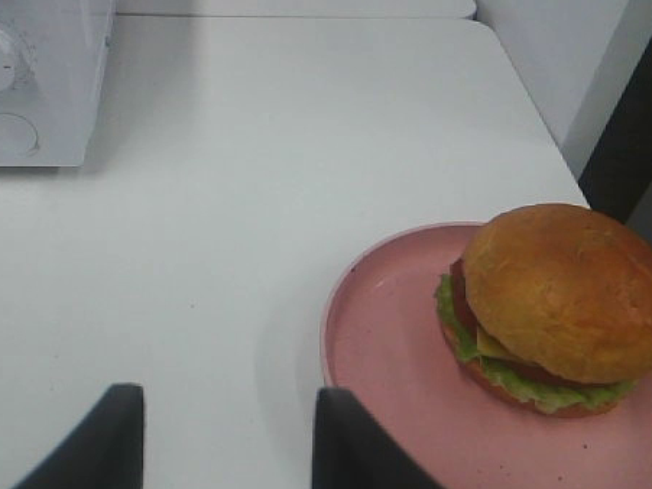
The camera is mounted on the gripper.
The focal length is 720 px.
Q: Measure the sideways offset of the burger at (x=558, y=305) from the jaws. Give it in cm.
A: 15.2 cm to the right
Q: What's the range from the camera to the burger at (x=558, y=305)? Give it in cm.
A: approximately 33.2 cm
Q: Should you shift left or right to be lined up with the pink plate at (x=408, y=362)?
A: right
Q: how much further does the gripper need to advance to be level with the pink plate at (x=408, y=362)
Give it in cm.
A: approximately 25.4 cm
